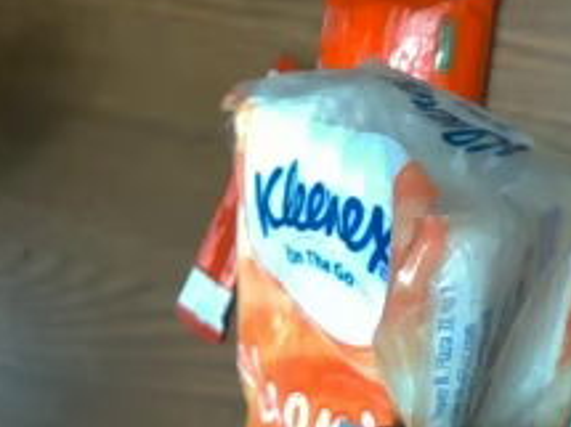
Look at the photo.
point (349, 401) camera range ... 11 cm
depth offset point (43, 189) relative to point (492, 25) ... 17 cm
d(point (439, 189), point (349, 401)) ... 3 cm
